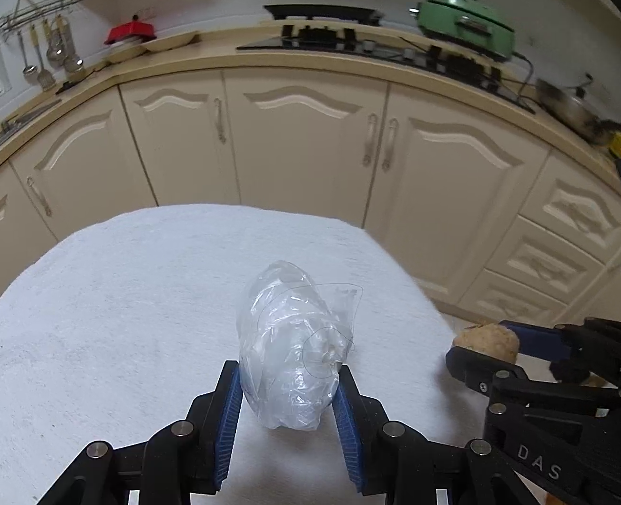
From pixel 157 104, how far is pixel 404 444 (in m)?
0.996

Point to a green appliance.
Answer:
[465, 24]

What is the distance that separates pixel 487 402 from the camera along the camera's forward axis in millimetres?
174

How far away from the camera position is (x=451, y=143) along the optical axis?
61.8cm

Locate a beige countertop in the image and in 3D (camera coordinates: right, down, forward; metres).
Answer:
(198, 62), at (-0.272, -0.511, 0.636)

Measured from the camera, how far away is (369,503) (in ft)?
0.446

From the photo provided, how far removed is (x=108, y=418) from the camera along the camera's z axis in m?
0.157

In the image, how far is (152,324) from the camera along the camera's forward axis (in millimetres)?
213

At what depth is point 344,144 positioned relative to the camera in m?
0.722

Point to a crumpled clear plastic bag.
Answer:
(291, 350)

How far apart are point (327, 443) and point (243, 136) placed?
79.6 cm

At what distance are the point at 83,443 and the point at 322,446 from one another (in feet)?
0.582

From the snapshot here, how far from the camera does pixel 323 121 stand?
27.24 inches

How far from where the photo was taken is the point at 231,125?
0.772 m

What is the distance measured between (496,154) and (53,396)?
850 millimetres

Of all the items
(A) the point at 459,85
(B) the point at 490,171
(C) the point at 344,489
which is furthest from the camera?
(B) the point at 490,171

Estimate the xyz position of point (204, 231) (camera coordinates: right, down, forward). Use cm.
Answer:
(-10.2, -2.3, 28.2)

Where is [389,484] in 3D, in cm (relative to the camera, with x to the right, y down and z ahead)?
(2.2, 5.7, 5.7)

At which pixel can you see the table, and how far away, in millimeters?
(103, 326), 206 millimeters

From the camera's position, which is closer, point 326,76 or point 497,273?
point 326,76

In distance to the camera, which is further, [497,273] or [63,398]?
[497,273]
